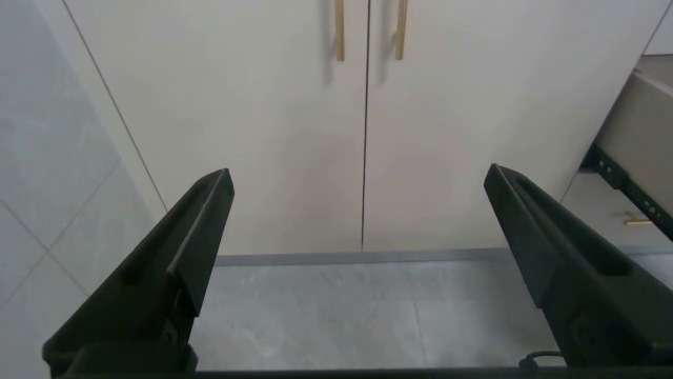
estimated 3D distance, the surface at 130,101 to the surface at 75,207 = 18.1 centimeters
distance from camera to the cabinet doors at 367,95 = 52.4 centimeters
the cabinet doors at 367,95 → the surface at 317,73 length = 8.5 centimeters
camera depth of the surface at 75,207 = 51.1 centimeters
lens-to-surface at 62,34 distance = 45.3 centimeters
